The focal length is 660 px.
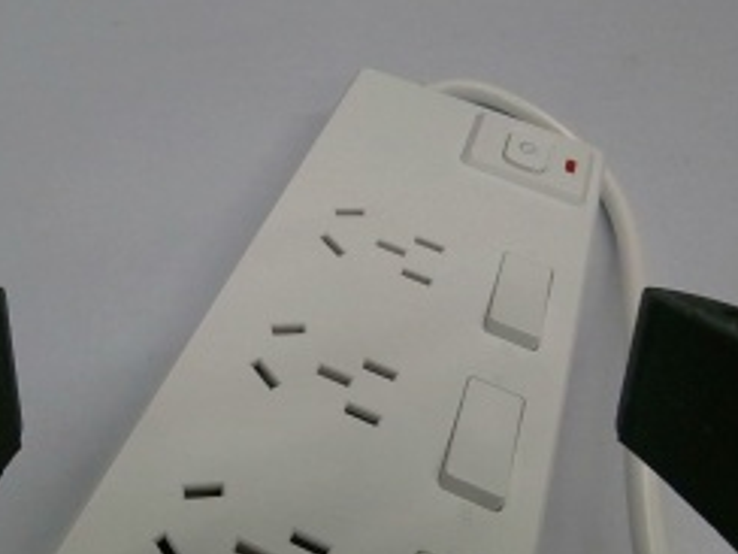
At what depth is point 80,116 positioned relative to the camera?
0.729 feet

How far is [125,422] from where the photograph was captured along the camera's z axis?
0.157 m

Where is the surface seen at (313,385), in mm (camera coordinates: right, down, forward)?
(-13, 25, 148)

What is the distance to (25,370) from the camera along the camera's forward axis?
0.159 metres

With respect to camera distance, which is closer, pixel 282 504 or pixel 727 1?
pixel 282 504

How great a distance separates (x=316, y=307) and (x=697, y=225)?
15.6cm

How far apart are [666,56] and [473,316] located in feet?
0.694

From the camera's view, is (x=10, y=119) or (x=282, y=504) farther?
(x=10, y=119)

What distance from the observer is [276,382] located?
0.147 m

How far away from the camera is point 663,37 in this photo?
1.079 ft

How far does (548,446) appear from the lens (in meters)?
0.152

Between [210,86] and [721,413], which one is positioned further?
[210,86]

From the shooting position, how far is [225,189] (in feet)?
0.706

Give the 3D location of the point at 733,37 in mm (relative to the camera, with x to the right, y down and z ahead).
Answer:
(169, -112, 340)

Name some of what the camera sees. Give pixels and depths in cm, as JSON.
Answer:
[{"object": "strip", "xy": [343, 379], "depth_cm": 15.1}, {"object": "red-lit main switch", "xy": [524, 152], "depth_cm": 21.3}]

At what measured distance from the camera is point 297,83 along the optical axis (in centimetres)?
25.8

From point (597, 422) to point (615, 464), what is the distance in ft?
0.040

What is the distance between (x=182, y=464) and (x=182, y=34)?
0.196 metres
